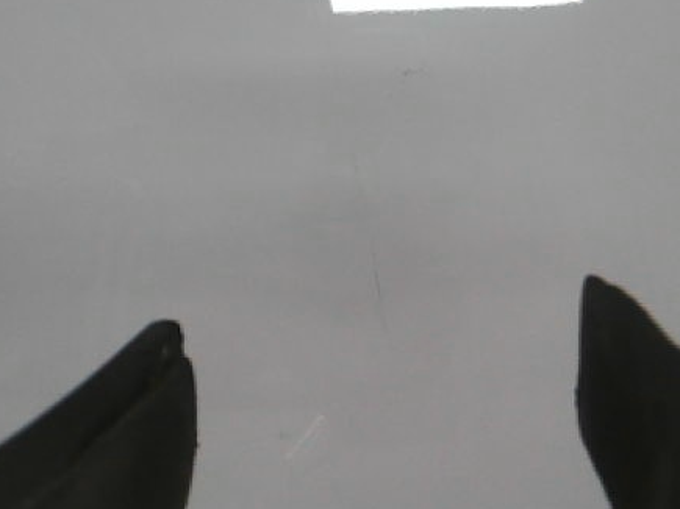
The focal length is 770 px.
> Are the gripper fingertips closer than 10 inches to the whiteboard located at (382, 164)? True or false?
True
